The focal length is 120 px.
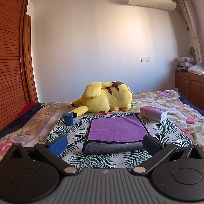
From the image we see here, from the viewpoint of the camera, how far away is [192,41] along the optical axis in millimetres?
1432

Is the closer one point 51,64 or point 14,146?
point 14,146

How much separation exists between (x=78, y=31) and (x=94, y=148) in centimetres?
181.8

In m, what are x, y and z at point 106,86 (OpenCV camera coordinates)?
(0.035, -0.115, 0.870)

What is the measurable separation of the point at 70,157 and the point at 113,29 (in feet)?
6.103

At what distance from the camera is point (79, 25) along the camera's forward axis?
5.197 ft

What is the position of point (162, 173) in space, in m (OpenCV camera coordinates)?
(0.034, 0.040, 0.050)

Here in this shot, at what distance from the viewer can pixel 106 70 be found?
1.807 metres

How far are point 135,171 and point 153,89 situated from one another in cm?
203.3

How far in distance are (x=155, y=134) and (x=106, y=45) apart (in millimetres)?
1606

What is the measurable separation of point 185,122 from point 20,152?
0.773 meters

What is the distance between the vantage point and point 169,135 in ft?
1.510

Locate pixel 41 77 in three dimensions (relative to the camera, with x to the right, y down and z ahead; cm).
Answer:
(-105.1, -44.2, 182.1)

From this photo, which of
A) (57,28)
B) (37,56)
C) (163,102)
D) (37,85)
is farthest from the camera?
(37,85)

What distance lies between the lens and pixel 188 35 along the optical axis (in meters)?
1.497

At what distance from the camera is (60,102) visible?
1162mm

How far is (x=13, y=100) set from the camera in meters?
0.706

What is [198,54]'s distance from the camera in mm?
1264

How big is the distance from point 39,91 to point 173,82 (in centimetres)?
241.7

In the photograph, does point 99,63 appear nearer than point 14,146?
No

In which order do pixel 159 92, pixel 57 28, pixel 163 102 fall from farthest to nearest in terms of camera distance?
1. pixel 57 28
2. pixel 159 92
3. pixel 163 102

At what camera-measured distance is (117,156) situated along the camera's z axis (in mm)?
385

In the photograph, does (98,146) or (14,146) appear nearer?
(14,146)
